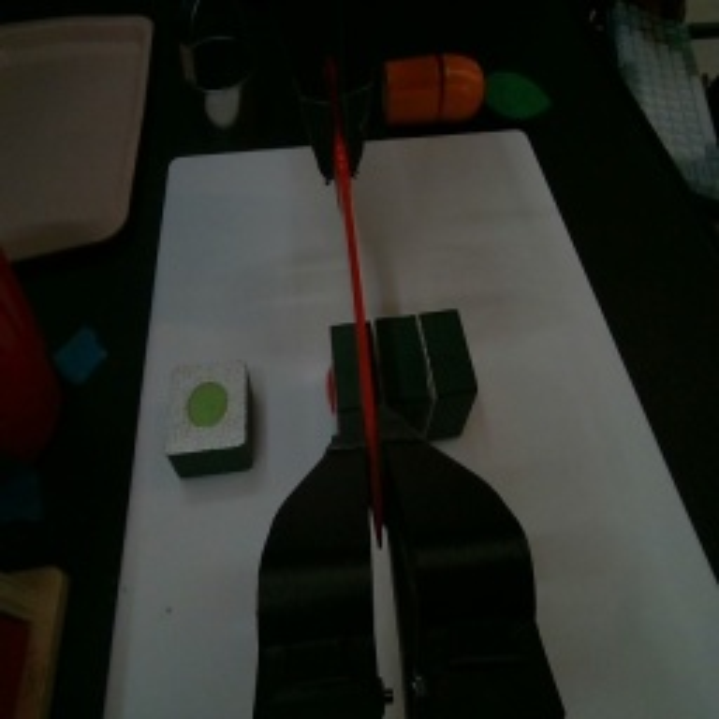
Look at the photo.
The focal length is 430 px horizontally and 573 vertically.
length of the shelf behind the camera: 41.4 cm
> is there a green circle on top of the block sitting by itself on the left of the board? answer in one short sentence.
yes, there's a green circle on top of it.
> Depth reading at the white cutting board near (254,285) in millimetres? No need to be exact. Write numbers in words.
Two hundred eighty-six millimetres.
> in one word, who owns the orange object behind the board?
unknown
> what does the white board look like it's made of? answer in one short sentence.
it looks like it's made of smooth plastic.
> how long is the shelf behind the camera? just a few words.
41.4 cm long
